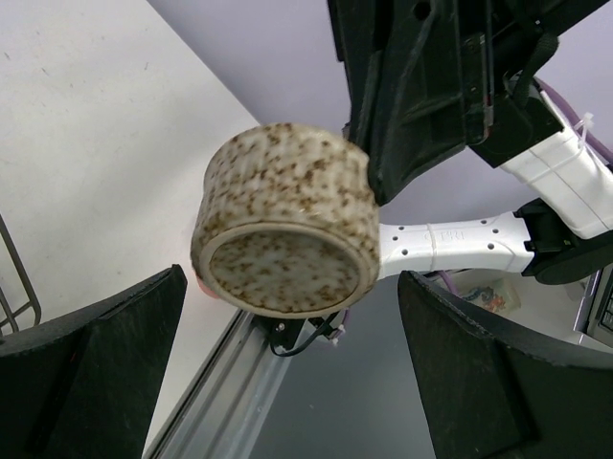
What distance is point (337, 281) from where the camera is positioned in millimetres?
128

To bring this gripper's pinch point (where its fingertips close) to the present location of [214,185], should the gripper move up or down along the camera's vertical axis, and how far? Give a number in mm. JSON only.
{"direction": "up", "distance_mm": 33}

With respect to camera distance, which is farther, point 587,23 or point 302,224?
point 587,23

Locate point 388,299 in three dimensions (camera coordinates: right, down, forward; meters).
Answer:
(0.163, 0.133, 0.736)

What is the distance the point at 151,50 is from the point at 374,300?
0.57 metres

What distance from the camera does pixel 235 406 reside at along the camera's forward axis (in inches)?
17.00

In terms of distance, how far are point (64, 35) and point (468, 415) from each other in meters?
0.62

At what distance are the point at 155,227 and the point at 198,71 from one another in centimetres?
33.3

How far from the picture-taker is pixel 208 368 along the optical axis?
0.43 metres

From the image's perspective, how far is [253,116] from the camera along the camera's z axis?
0.76 meters

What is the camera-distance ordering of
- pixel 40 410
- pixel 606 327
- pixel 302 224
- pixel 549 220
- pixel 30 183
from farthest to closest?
pixel 606 327 → pixel 549 220 → pixel 30 183 → pixel 302 224 → pixel 40 410

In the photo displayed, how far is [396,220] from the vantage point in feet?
2.65

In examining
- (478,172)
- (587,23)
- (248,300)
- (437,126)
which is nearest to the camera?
(248,300)

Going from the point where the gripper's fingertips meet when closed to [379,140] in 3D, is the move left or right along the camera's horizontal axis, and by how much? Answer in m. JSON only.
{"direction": "right", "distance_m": 0.032}

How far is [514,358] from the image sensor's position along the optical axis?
6.8cm

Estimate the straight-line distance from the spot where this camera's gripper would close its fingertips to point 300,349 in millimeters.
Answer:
391

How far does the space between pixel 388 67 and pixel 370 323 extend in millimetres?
576

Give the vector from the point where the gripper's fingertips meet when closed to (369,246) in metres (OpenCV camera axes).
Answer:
(0.025, -0.013, -0.035)

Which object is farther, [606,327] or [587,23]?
[606,327]

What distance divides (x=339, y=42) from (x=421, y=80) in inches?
1.67

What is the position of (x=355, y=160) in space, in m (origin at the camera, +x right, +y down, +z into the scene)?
(0.017, -0.024, 0.127)

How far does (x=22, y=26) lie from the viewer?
0.46 metres

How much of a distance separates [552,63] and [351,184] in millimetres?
600

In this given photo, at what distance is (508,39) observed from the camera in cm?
24.3

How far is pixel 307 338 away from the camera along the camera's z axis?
54.4cm

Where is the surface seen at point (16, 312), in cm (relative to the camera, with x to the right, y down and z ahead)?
(-25.8, 7.2, 33.2)
